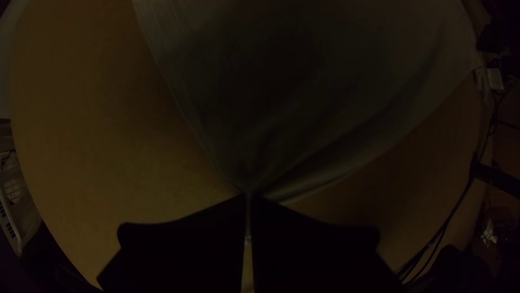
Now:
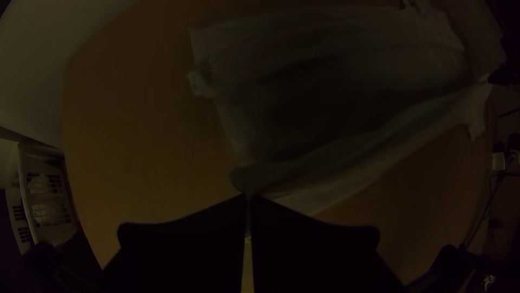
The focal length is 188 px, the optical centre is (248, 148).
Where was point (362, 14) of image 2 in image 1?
out of view
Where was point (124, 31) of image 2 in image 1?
out of view
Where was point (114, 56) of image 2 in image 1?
out of view
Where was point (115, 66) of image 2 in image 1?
out of view
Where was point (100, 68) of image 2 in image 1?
out of view
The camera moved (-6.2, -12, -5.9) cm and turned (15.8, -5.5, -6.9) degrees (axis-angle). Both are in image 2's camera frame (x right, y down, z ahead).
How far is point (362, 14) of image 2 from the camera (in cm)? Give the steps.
In image 1: out of view, so can't triangulate
Estimated depth ≈ 19.0 cm
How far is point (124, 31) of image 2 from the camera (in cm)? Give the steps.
In image 1: out of view, so can't triangulate
Estimated depth ≈ 22.6 cm
